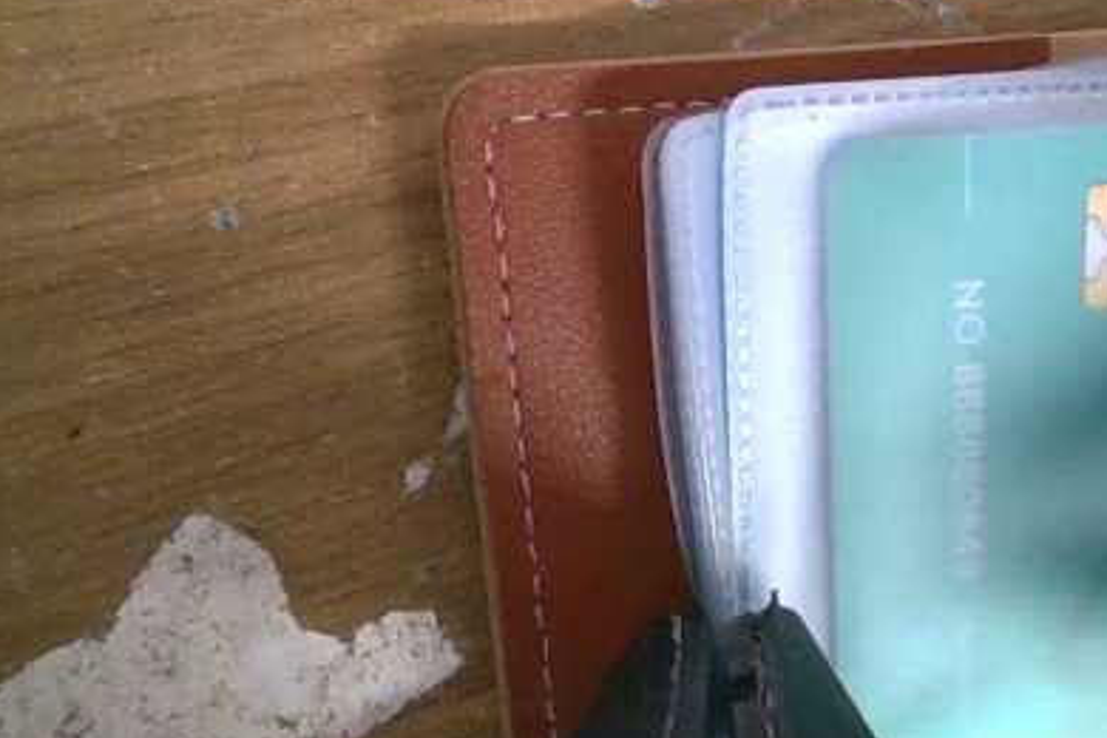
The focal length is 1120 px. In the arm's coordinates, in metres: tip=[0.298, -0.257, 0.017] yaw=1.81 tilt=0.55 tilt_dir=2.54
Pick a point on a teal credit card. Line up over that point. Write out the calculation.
Teal credit card: at (1097, 330)
Where the gripper would land: (720, 686)
Gap right in the image: about 0.033 m
Gap up in the image: about 0.030 m
Image right, in the arm's axes = (cos(yaw), sin(yaw)) = (cos(1.81), sin(1.81)) = (-0.237, 0.972)
Image up, in the arm's axes = (-sin(yaw), cos(yaw)) = (-0.972, -0.237)
Move = gap right * image right + gap up * image up = 0.033 * (-0.237, 0.972) + 0.030 * (-0.972, -0.237) = (-0.037, 0.025) m
Goal = tip + move = (0.298, -0.257) + (-0.037, 0.025) = (0.261, -0.232) m
Length of the move = sqrt((-0.037)^2 + 0.025^2) = 0.045 m
Lined up to begin with (within 0.02 m)? 0.045 >= 0.02, so no
